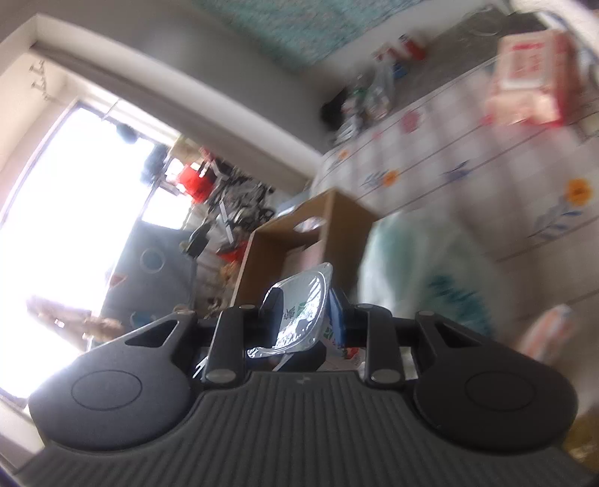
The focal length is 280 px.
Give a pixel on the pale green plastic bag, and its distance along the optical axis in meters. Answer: (423, 270), 0.26 m
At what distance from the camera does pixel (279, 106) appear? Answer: 1.77 m
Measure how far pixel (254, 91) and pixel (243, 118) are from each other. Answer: 0.21 m
